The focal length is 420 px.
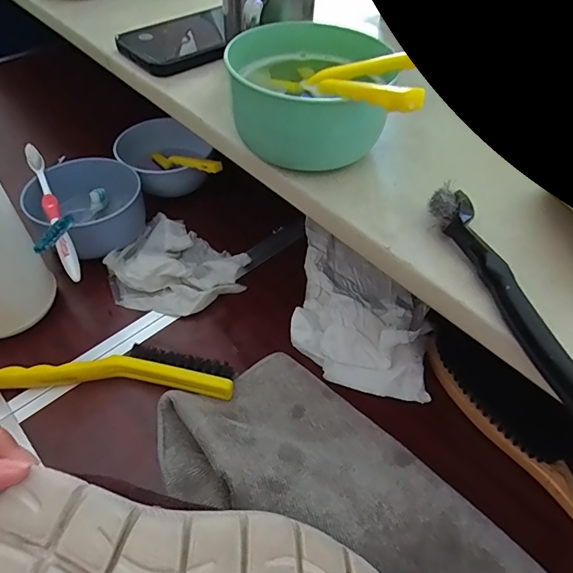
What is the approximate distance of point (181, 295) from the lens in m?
0.395

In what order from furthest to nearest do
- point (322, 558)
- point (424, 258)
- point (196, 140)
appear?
point (196, 140)
point (424, 258)
point (322, 558)

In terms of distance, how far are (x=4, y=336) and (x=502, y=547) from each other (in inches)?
16.16

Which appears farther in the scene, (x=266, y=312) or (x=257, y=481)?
(x=266, y=312)

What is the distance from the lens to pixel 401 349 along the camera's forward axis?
361mm

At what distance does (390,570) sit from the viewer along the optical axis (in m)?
0.267

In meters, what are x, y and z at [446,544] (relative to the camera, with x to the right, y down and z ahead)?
(0.103, 0.166, 0.273)

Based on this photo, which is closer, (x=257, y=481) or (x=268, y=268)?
(x=257, y=481)

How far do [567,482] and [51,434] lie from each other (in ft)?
1.265

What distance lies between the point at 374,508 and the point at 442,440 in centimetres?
10.4

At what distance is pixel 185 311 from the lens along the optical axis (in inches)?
15.36

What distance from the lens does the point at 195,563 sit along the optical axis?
19.5 cm

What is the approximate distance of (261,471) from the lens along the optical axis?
273 mm

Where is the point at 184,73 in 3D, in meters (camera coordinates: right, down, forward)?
(-0.088, -0.183, 0.364)

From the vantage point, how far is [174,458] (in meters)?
0.307

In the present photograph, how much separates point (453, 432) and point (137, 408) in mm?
257

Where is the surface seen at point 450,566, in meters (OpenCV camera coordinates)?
(0.104, 0.178, 0.268)

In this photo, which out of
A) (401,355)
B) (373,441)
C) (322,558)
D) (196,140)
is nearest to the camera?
(322,558)

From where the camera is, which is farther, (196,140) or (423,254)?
(196,140)

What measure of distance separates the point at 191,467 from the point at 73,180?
33.2cm

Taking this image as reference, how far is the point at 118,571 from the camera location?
0.613 ft

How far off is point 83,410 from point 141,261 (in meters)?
0.138

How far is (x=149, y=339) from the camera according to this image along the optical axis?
379mm
